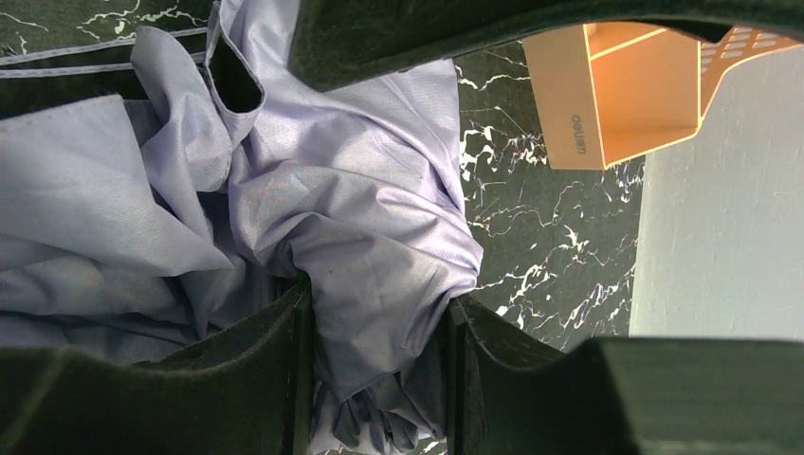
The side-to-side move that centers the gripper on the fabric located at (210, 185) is 5 centimeters to the left.
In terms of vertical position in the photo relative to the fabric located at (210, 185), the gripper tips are further down.
